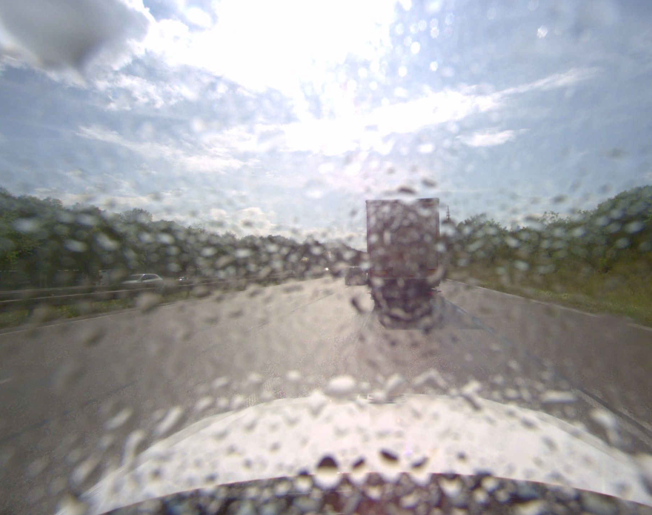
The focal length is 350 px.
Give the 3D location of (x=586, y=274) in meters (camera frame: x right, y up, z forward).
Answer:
(17.61, -1.13, 21.26)

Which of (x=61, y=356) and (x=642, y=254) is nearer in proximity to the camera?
(x=61, y=356)

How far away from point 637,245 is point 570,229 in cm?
761

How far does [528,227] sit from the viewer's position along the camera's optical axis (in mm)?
39243

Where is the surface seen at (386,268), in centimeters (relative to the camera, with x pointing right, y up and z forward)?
(221, -37, 1208)

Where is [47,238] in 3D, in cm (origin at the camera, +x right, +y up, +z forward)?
(-3393, 230, 4826)

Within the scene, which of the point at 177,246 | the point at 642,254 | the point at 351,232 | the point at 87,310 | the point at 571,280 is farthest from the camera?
the point at 177,246

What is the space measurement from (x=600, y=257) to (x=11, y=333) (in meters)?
29.5

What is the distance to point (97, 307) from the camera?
541 inches

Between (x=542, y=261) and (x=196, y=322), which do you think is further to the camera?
(x=542, y=261)

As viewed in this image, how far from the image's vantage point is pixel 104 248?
52.5 metres

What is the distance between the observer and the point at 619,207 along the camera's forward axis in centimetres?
2006

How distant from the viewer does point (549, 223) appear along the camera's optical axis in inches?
1264

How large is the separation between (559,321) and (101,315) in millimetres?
14439

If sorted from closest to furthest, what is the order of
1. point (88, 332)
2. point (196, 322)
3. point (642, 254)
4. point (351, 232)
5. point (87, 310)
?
1. point (88, 332)
2. point (196, 322)
3. point (351, 232)
4. point (87, 310)
5. point (642, 254)

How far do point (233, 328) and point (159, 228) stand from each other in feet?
228

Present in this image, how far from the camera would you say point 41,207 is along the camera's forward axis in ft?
242

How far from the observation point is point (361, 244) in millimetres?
12257

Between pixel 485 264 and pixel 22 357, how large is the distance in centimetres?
5055

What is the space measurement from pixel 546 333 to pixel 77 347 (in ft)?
31.4

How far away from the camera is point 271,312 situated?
1202cm

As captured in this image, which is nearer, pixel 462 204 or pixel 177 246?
pixel 462 204

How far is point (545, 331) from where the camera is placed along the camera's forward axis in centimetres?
698
